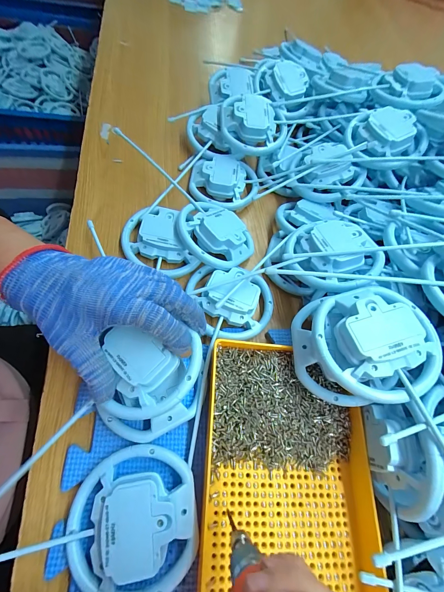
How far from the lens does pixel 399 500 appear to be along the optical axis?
22.9 cm

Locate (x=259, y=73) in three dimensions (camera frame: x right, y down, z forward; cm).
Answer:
(6.6, -38.6, 46.7)

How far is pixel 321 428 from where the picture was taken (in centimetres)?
25.8

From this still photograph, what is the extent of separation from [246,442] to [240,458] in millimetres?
19

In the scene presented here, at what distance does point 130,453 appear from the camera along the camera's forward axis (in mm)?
232

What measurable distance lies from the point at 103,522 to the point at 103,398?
9.0 cm

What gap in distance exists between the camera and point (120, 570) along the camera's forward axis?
19.0cm

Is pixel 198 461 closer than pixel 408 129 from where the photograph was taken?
Yes

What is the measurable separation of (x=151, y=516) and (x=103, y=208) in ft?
1.12

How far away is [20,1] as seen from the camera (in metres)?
1.27

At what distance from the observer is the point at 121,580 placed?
0.19 m

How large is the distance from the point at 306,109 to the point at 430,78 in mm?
185

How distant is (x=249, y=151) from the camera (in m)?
0.39

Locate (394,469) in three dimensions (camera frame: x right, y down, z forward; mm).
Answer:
(140, 140, 217)

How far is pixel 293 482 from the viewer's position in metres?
0.25

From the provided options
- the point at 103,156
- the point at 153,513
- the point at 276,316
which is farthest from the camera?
the point at 103,156

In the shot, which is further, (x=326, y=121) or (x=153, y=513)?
(x=326, y=121)

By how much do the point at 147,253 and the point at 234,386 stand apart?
18.3cm

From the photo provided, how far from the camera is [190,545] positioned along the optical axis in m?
0.21

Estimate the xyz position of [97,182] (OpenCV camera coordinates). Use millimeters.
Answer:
(-175, -159, 377)

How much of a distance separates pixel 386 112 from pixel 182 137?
0.984ft

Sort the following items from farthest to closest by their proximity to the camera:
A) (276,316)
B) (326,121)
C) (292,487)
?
(326,121) → (276,316) → (292,487)

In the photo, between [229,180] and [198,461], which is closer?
[198,461]
